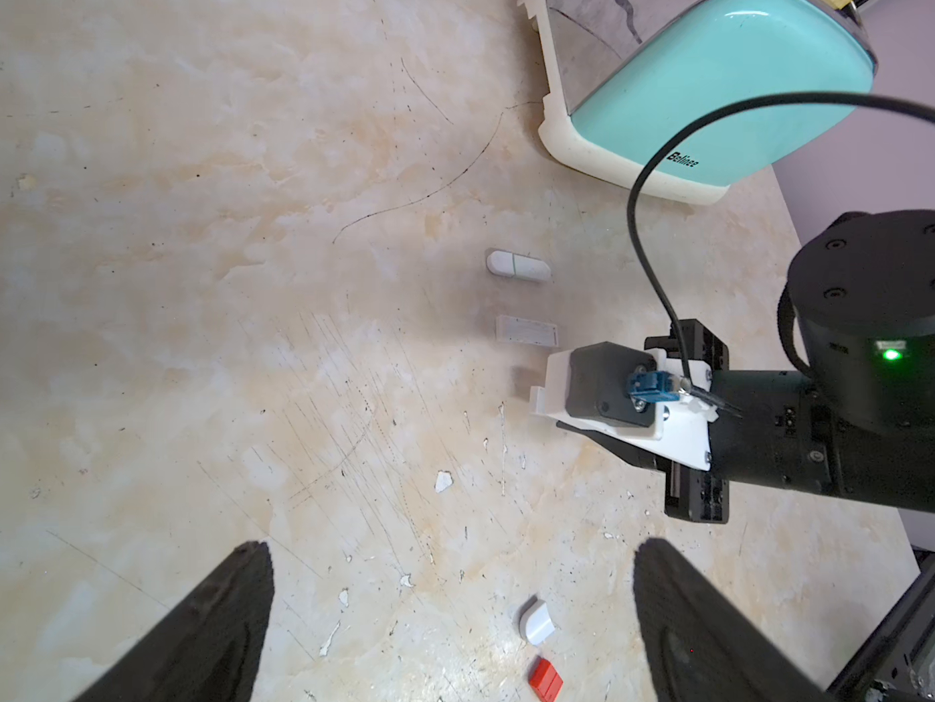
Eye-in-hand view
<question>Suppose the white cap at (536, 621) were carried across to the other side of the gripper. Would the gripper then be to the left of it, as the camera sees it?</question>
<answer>no</answer>
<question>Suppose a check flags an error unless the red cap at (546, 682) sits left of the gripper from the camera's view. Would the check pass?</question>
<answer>no</answer>
